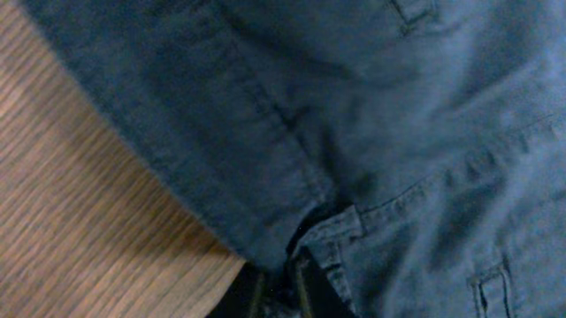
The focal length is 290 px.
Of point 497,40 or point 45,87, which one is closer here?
point 45,87

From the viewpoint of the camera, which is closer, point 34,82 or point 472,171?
point 34,82

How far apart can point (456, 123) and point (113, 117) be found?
0.124 meters

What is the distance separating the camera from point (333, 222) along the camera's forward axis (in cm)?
10.2

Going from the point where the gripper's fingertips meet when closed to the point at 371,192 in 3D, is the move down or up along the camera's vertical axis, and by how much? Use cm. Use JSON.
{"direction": "up", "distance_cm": 2.2}

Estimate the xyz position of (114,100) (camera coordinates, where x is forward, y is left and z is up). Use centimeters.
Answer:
(9.5, 5.6, 2.0)

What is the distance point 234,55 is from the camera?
0.097 meters

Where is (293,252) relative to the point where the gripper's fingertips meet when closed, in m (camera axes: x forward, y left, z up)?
(0.003, -0.004, 0.002)

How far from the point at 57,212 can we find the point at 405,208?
0.119 metres

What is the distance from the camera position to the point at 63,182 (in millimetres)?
92

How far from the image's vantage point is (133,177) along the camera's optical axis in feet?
0.316

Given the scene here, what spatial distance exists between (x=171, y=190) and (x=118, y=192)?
0.017m

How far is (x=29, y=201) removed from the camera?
0.296ft

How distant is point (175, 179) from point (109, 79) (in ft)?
0.129

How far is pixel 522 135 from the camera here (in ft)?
0.371

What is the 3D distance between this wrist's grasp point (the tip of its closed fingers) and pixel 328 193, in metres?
0.029

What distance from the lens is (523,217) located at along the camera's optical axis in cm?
11.4

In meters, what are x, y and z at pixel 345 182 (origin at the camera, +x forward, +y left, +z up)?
(0.103, -0.022, -0.008)

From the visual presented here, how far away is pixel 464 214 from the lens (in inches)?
4.31

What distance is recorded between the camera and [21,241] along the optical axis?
90mm

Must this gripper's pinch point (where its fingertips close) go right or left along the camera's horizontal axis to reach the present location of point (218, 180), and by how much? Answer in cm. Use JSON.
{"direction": "left", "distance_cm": 2.2}

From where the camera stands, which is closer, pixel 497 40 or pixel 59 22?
pixel 59 22

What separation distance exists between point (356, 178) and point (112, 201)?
84 millimetres

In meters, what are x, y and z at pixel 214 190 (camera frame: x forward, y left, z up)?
(0.101, 0.024, -0.011)
